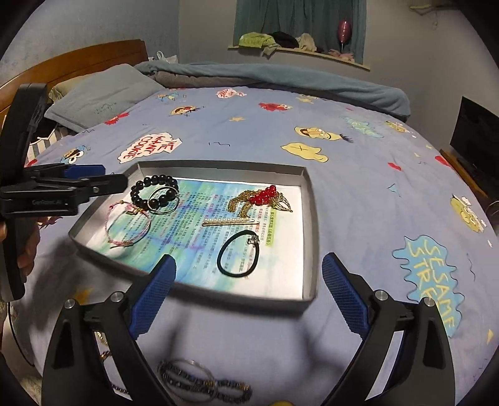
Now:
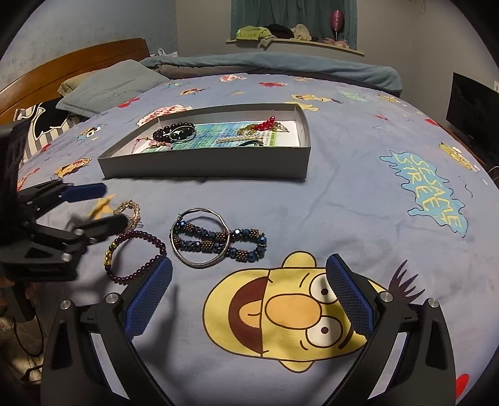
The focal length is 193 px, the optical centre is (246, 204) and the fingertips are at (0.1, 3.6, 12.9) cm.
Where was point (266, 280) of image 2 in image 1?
out of view
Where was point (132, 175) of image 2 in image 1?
[102, 262]
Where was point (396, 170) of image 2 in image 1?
[406, 272]
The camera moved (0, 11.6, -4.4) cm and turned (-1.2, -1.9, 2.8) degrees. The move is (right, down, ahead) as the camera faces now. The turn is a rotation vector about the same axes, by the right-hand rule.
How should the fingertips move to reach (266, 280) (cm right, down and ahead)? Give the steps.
Same point in image 1: out of view, so can't triangulate
Depth ≈ 12.6 cm
Right of the camera ≈ 1.4 cm
Down from the camera ≈ 5.3 cm
From the fingertips = (right, down, depth) − fingertips = (1.4, 5.3, 12.6) − (0.1, 3.6, 12.9) = (1.3, 1.7, -0.3) cm
Would the fingertips close on that exact spot? maybe
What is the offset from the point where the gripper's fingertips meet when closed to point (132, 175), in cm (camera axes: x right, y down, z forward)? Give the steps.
Same point in image 1: (102, 262)
Lens distortion: too large to triangulate
Depth ≈ 22.5 cm
Right of the camera ≈ -15.5 cm
Down from the camera ≈ -4.0 cm
From the fingertips = (right, down, depth) − fingertips = (-15.5, -4.0, 22.5) − (0.1, 3.6, 12.9) = (-15.6, -7.6, 9.6) cm
Would the fingertips close on that exact spot? no
